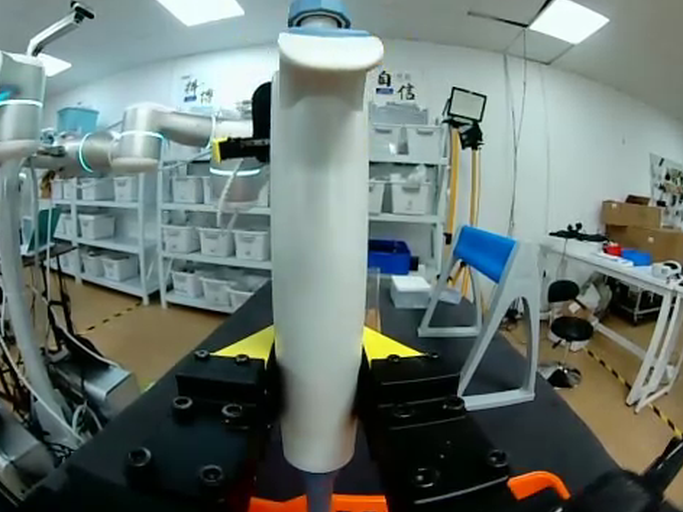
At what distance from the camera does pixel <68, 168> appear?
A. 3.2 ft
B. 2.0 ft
B

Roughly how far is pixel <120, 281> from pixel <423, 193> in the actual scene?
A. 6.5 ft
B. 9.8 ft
B

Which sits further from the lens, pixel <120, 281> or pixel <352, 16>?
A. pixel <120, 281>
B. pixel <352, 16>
A

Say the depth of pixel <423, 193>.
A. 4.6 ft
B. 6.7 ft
B

